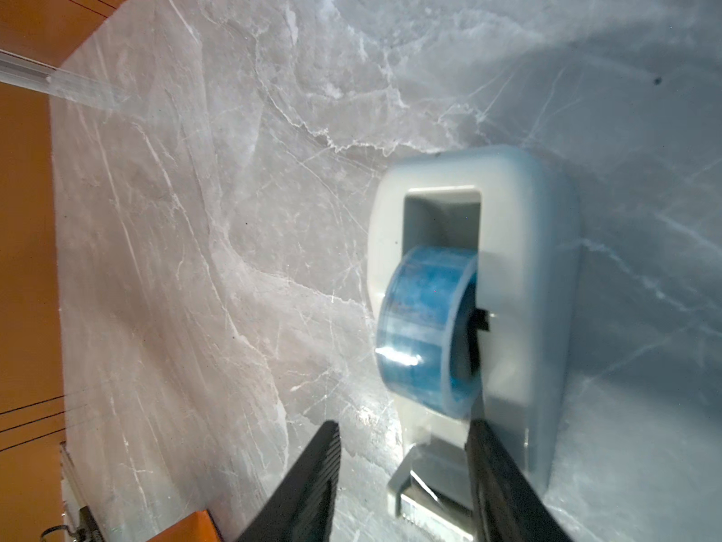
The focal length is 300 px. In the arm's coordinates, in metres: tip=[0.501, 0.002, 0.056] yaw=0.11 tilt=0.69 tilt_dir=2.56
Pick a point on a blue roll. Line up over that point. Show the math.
Blue roll: pixel (423, 328)
Going straight down, the gripper lands at: (424, 419)
Offset right in the image ≈ 0.013 m
Offset up in the image ≈ 0.037 m
Image right, in the arm's axes = (cos(yaw), sin(yaw)) = (cos(0.11), sin(0.11)) = (0.994, 0.110)
Image up, in the arm's axes = (-sin(yaw), cos(yaw)) = (-0.110, 0.994)
Move = offset right × image right + offset up × image up = 0.013 × (0.994, 0.110) + 0.037 × (-0.110, 0.994) = (0.009, 0.038) m
Goal = tip + move = (0.501, 0.002) + (0.009, 0.038) = (0.510, 0.040) m
Length of the move = √(0.009² + 0.038²) = 0.039 m
Lined up before moving (within 0.02 m)? 0.039 ≥ 0.02, so no
